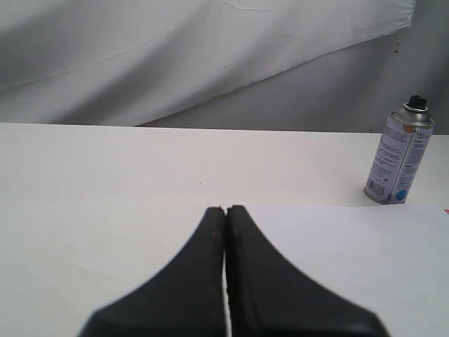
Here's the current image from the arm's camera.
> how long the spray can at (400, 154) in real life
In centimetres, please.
16.7 cm.
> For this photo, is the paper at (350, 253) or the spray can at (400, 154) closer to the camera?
The paper.
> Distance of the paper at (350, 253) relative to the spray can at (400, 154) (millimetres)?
167 mm.
